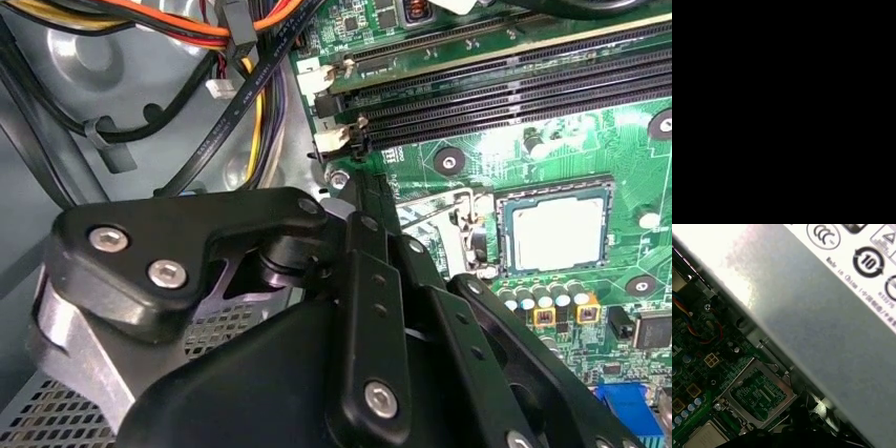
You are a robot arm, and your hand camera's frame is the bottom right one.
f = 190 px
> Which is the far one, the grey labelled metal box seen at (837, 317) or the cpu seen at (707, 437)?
cpu
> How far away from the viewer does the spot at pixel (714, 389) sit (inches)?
6.7
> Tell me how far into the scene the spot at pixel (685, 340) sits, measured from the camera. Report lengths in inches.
6.9
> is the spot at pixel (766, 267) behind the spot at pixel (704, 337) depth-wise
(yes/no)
no
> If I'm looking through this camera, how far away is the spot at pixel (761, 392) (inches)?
6.8
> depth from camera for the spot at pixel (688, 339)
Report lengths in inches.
6.9
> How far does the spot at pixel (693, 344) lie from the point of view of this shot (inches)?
6.9
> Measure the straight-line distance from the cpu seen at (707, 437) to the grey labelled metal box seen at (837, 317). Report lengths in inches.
6.8
